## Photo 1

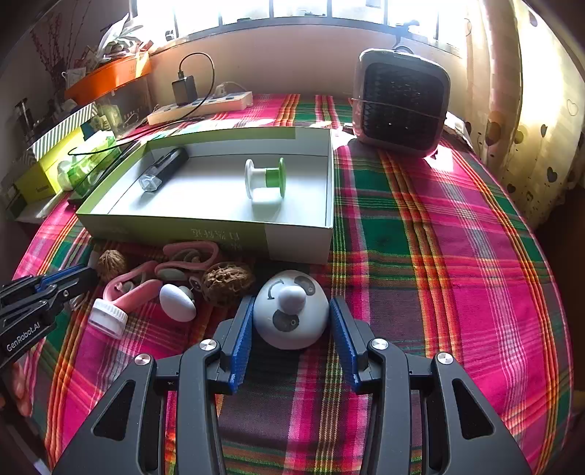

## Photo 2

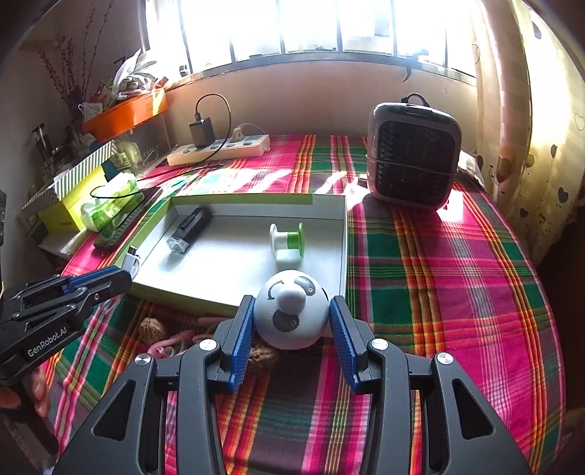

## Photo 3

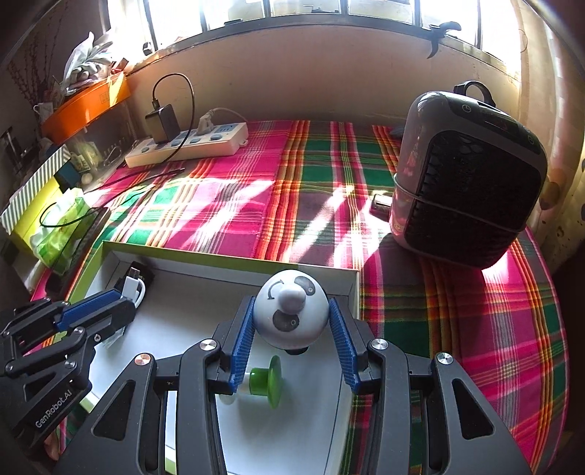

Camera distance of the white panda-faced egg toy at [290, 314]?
approximately 10.5 centimeters

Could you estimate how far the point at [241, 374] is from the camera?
approximately 7.6 centimeters

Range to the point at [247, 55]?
approximately 31.0 centimeters

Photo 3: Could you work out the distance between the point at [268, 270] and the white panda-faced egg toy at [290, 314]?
approximately 4.9 centimeters

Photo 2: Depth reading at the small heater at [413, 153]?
approximately 21.2 centimeters

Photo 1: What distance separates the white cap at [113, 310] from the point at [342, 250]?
approximately 15.9 centimeters

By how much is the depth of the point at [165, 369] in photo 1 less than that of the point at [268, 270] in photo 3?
8.5 centimeters

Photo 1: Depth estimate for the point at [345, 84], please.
approximately 43.8 centimeters

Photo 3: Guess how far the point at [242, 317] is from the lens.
approximately 9.7 centimeters

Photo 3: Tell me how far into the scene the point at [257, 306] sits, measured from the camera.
approximately 10.9 centimeters

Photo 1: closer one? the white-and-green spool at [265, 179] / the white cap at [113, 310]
the white cap

